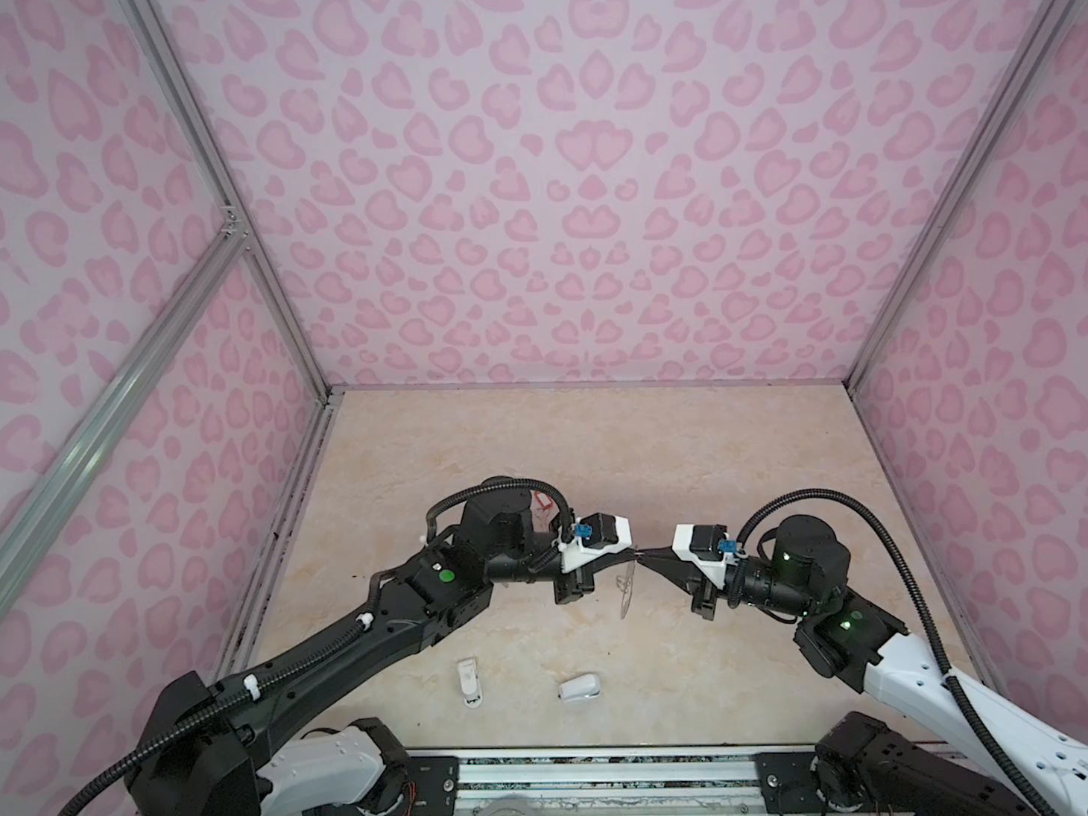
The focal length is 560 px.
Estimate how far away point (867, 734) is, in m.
0.653
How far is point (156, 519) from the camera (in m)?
0.788
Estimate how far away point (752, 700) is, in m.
0.824
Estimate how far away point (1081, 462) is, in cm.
74.3
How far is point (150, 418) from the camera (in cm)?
78.2
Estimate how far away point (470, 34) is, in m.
0.771
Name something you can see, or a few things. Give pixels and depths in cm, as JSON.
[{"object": "aluminium frame post", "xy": [162, 44], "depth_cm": 74.0}, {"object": "aluminium diagonal frame bar", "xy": [82, 436], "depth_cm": 63.7}, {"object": "aluminium base rail", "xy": [427, 797], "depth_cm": 73.9}]
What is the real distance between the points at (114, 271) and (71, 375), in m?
0.153
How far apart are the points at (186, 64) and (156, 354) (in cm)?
41.7
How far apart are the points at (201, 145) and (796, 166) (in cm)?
92.2
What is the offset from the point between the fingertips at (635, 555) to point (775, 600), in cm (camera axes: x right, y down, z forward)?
14.7, 3.6, -6.5
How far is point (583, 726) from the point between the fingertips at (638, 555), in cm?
29.3
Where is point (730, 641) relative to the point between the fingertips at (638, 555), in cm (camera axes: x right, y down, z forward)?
17.0, 17.3, 17.7
